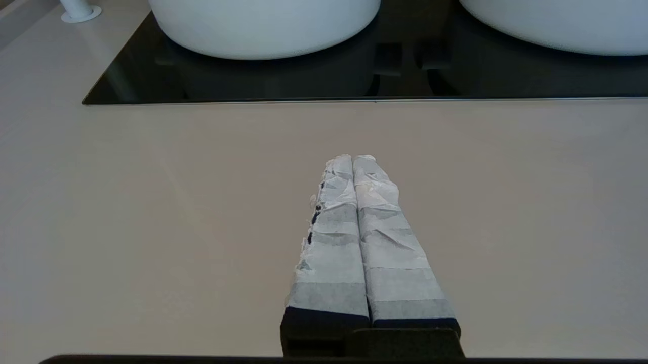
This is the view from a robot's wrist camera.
is the point at 272,294 more distant from the lens than the point at 529,196
Answer:
No.
The point at 511,174 or the point at 159,21, farther from camera? Reply in plain English.
Answer:
Comparing how far the point at 511,174 and the point at 159,21 are from the camera, the farther is the point at 159,21.
How far is the point at 55,317 from me, looking through this camera? Round it. Reply in plain English.
Answer:
Measured from the camera, the point at 55,317 is 9 inches away.
What's the z-distance of the point at 38,346 from the camera? Round it. Reply in plain English.
Answer:
Relative to the camera, the point at 38,346 sits at a depth of 8 inches.
Say the depth of the point at 276,273. Round it. Reply in plain English.
Answer:
The picture puts the point at 276,273 at a depth of 9 inches.
